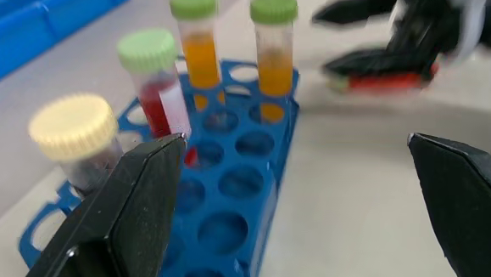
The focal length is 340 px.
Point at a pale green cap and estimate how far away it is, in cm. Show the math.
Position in the image: (147, 51)
Opposite edges: (119, 58), (175, 44)
Size in pixels = sqrt((175 - 119)**2 + (58 - 44)**2) = 58 px
True size ~ 3.3 cm
Distance = focal length * true size / size in pixels = 340 * 3.3 / 58 = 19.3 cm
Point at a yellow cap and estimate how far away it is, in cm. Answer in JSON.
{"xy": [74, 127], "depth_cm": 14.3}
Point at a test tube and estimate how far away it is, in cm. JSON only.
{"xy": [192, 5], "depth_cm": 24.3}
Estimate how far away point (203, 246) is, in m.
0.185
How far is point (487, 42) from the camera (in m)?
0.251
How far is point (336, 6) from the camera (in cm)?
30.2
